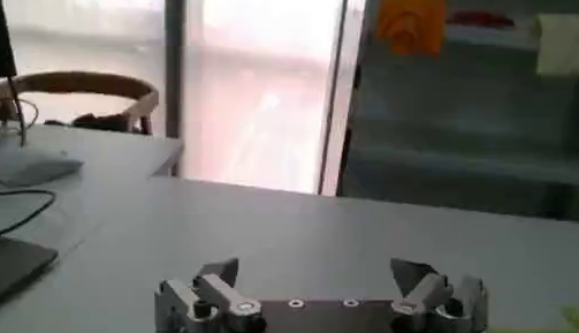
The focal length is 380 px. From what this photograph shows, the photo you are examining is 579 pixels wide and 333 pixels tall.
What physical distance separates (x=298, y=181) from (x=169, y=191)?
127.5 cm

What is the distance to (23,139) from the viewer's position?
673 mm

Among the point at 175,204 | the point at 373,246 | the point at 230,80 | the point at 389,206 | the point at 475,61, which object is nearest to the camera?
the point at 373,246

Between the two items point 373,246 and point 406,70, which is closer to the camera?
point 373,246

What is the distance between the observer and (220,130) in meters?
1.77

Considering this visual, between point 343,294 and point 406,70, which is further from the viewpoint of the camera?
point 406,70

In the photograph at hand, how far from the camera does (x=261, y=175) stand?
1.81m

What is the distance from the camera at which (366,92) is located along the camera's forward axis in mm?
1461

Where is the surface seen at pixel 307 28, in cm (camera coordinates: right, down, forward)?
(7.7, -57.3, 158.4)

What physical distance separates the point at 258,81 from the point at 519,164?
105.9cm

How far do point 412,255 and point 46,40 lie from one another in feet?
6.17

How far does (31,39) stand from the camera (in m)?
1.71

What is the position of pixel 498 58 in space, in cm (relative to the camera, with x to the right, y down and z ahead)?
(77.2, -39.9, 139.0)

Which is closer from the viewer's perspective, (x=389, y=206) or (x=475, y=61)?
(x=389, y=206)

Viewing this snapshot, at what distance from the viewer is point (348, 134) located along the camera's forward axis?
3.322ft

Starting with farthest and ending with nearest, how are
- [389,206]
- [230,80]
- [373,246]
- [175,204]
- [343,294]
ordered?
1. [230,80]
2. [389,206]
3. [175,204]
4. [373,246]
5. [343,294]

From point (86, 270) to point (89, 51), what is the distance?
5.371 feet

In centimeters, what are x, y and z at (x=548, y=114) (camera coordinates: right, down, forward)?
(99.9, -20.0, 144.7)

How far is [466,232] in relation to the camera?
528 mm

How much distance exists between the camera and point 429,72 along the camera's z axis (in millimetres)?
1421

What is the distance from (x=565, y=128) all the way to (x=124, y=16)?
186.4 centimetres

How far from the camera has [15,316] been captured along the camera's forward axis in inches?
11.84

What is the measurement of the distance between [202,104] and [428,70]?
0.97m
